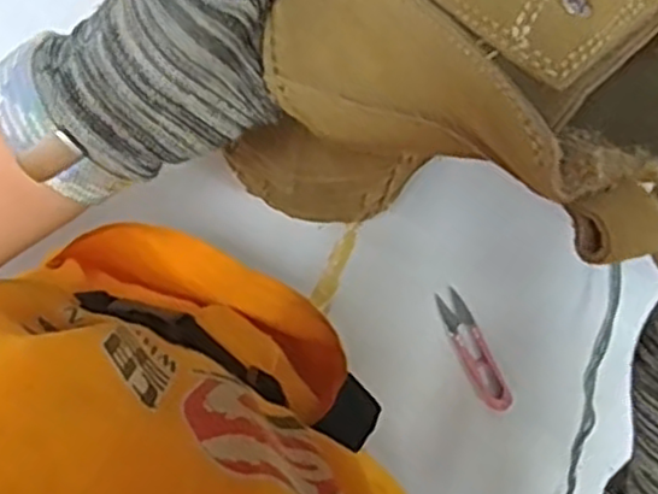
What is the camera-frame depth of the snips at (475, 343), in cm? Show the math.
Edges: (448, 287), (509, 408)
True size across the view: about 10.9 cm
Size in pixels = sqrt((509 - 448)^2 + (408 - 287)^2) = 136 px
Focal length: about 810 px
Depth = focal length * true size / size in pixels = 810 * 10.9 / 136 = 64.9 cm
